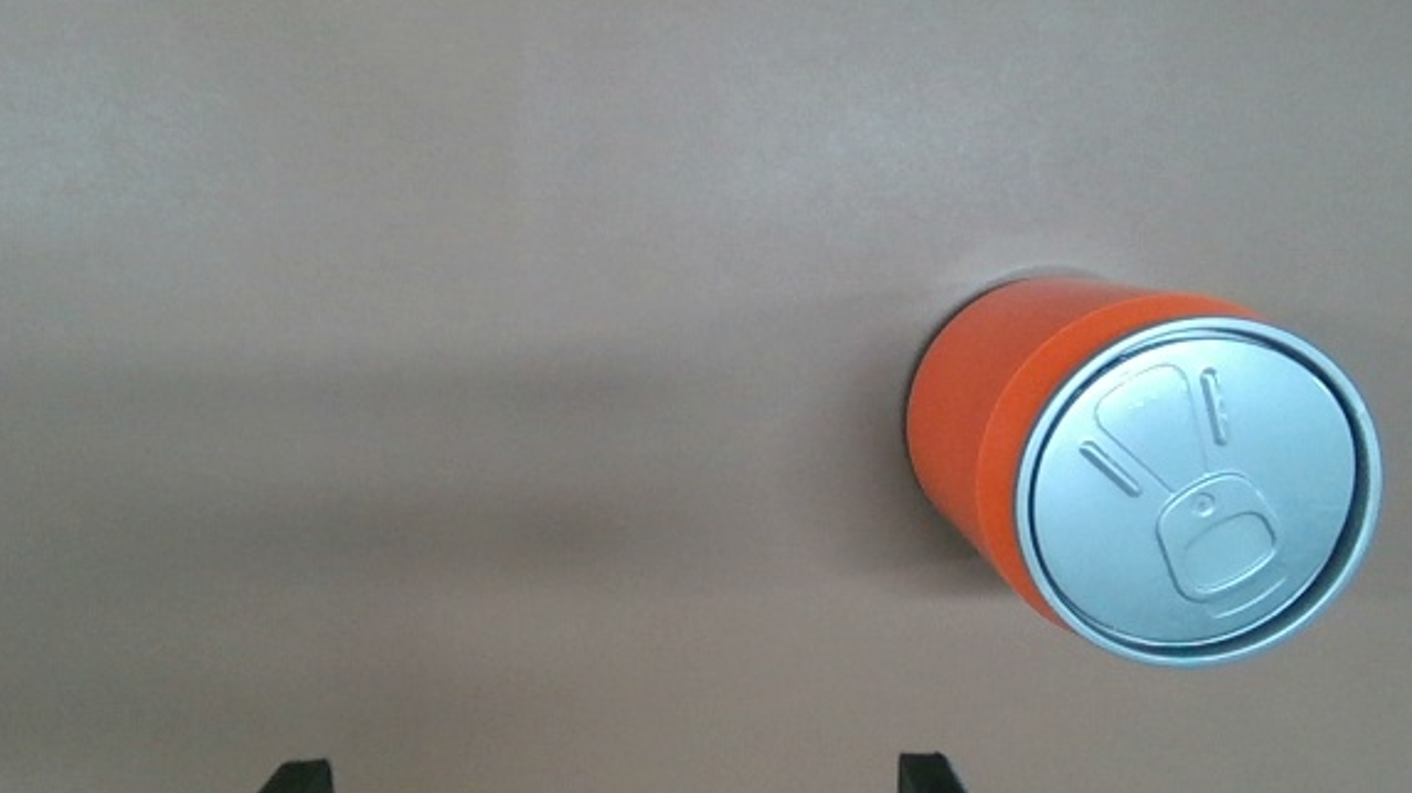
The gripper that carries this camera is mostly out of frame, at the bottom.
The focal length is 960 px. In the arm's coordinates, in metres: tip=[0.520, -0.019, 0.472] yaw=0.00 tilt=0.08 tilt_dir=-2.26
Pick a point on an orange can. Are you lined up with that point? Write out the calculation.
Orange can: at (1144, 479)
Spot straight below the gripper: (695, 384)
Offset right in the image ~ 0.210 m
Offset up in the image ~ -0.018 m
Image right, in the arm's axes = (cos(yaw), sin(yaw)) = (cos(0.00), sin(0.00)) = (1.000, 0.000)
Image up, in the arm's axes = (-sin(yaw), cos(yaw)) = (0.000, 1.000)
Move = offset right * image right + offset up * image up = 0.210 * (1.000, 0.000) + (-0.018) * (0.000, 1.000) = (0.210, -0.018) m
New position = tip + move = (0.520, -0.019) + (0.210, -0.018) = (0.730, -0.037) m
Distance to move = sqrt(0.210**2 + (-0.018)**2) = 0.211 m
Lined up (within 0.02 m)? 0.211 >= 0.02, so no
